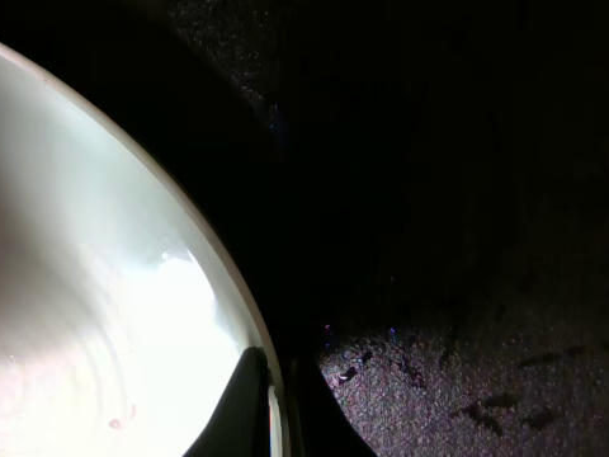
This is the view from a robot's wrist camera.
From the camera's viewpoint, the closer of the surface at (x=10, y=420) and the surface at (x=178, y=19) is the surface at (x=178, y=19).
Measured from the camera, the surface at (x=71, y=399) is 0.110 m away.
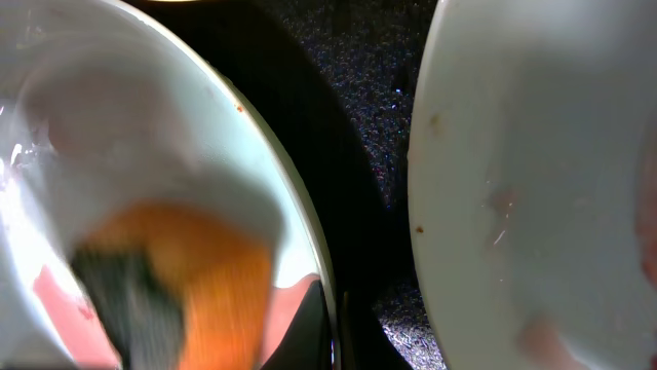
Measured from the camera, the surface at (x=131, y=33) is 0.110 m away.
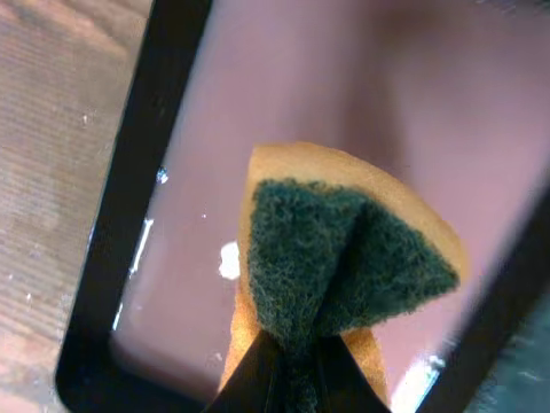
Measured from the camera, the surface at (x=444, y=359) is 0.192 m away.
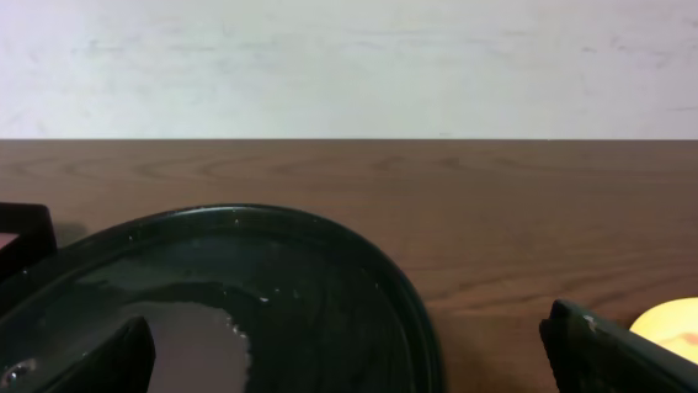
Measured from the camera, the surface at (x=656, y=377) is 0.064 m away.
